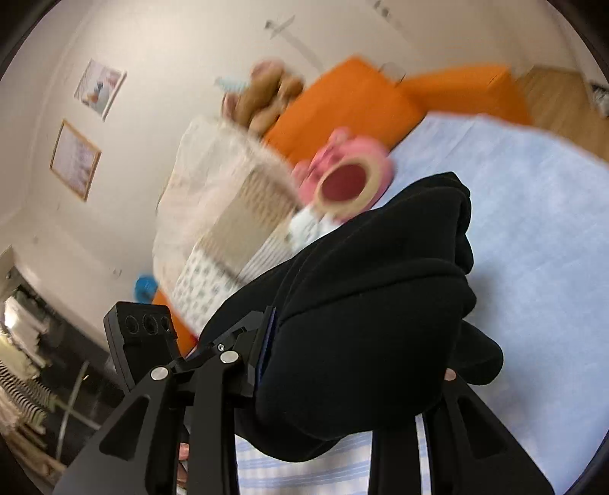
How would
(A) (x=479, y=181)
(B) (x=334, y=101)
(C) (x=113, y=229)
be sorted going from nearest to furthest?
1. (A) (x=479, y=181)
2. (B) (x=334, y=101)
3. (C) (x=113, y=229)

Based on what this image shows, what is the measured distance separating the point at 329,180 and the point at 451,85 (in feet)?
1.70

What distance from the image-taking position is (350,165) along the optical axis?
705mm

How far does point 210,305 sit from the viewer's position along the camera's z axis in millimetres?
972

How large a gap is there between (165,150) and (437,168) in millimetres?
1338

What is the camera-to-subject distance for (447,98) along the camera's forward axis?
0.52 metres

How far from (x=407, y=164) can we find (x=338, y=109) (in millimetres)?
348

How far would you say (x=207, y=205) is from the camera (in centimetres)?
104.0

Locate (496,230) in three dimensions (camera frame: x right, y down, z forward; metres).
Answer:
(0.332, -0.036, 0.300)

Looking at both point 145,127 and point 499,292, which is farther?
point 145,127

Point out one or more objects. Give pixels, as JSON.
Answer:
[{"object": "wall pictures", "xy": [76, 163]}]

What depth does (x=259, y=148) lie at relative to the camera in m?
0.93

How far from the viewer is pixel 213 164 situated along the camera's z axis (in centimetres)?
101.3

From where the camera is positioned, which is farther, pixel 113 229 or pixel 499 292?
pixel 113 229

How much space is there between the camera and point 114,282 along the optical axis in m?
1.52

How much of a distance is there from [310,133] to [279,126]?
0.15 metres

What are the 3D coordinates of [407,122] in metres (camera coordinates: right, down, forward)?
(0.404, -0.497, 0.742)

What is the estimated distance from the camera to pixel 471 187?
1.292ft
